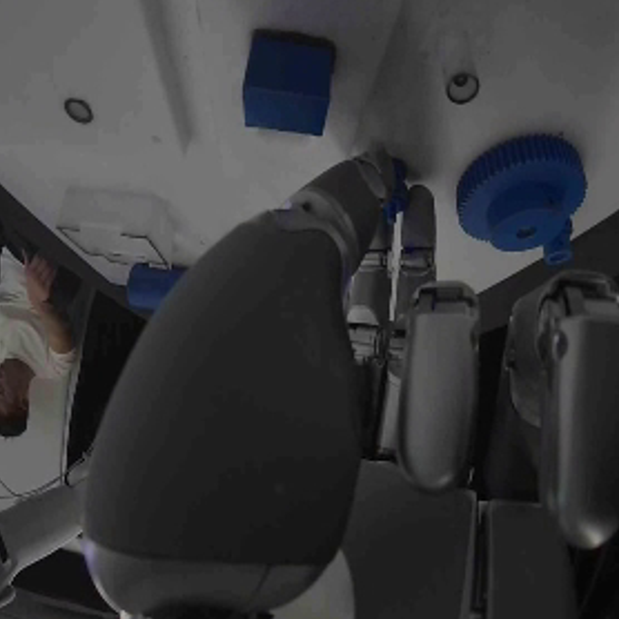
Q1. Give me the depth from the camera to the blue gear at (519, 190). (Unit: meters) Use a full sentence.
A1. From where the picture was taken, the blue gear at (519, 190) is about 0.103 m away.

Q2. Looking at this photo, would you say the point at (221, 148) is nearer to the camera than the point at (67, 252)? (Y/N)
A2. Y

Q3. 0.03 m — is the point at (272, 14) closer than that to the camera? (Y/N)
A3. N

